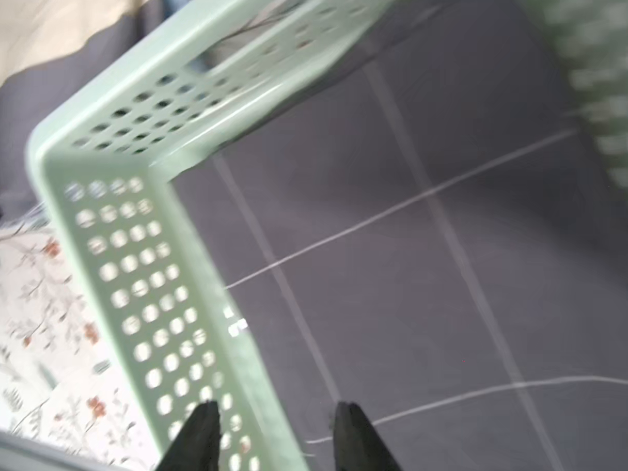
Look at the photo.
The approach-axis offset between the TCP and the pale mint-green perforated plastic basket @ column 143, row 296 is ten centimetres.
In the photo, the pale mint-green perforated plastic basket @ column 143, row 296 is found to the left of the gripper.
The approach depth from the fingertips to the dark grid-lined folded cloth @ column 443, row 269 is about seven centimetres.
